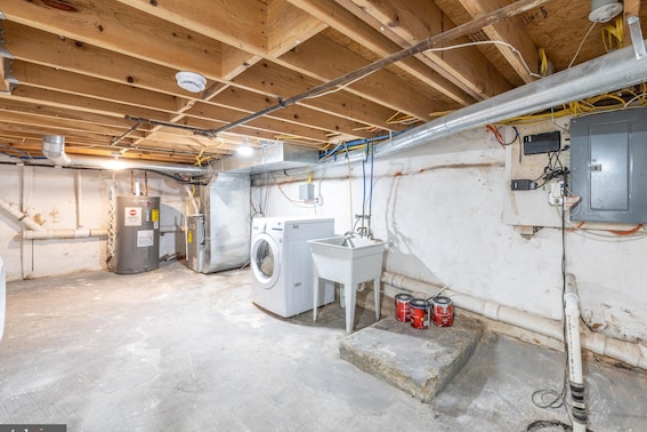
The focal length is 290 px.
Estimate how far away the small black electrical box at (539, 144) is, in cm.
217.8
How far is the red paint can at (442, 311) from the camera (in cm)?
244.7
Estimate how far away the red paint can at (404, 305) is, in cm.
253.1
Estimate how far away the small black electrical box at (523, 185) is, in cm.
226.4
